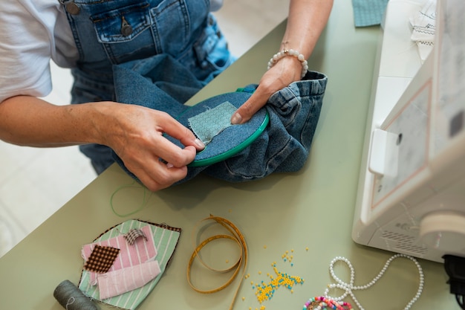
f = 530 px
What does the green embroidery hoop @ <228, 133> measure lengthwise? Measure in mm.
162 mm end to end.
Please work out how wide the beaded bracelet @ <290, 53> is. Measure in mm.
67 mm or so.
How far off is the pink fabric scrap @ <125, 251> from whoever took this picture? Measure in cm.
About 91.8 cm.
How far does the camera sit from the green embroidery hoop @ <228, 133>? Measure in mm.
Approximately 904 mm.
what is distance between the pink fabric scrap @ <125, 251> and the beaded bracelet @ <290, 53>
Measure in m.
About 0.465 m apart.
